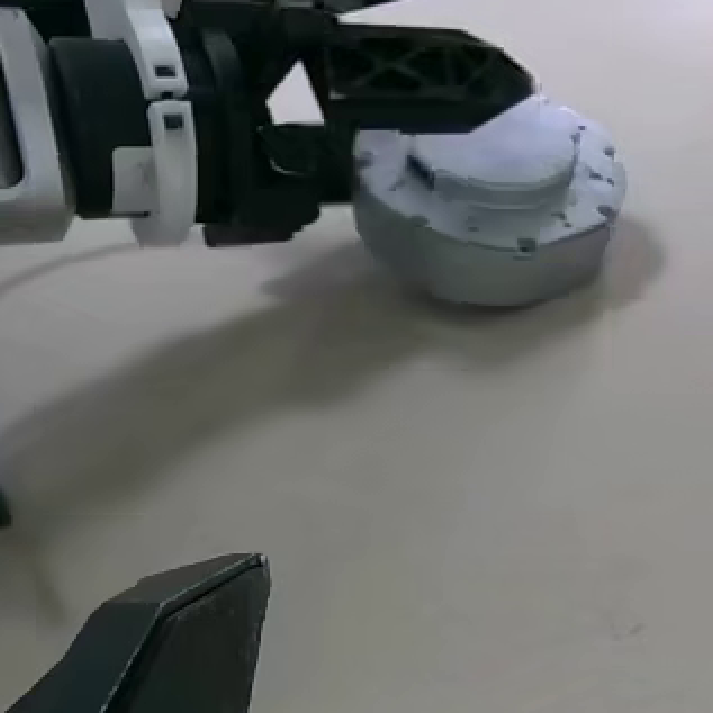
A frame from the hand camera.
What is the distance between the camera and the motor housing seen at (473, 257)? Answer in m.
0.272 metres

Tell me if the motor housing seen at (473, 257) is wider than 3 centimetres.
yes

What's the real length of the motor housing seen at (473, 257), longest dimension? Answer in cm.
9.0 centimetres

